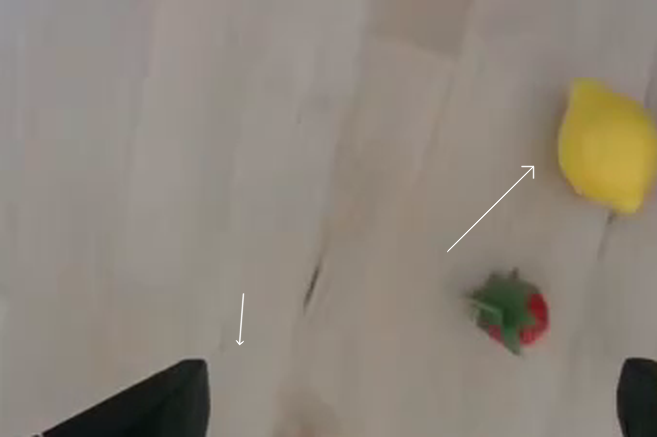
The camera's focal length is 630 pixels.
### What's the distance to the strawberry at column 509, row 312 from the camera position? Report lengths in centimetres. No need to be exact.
31 centimetres

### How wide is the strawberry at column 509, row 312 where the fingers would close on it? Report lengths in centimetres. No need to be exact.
4 centimetres

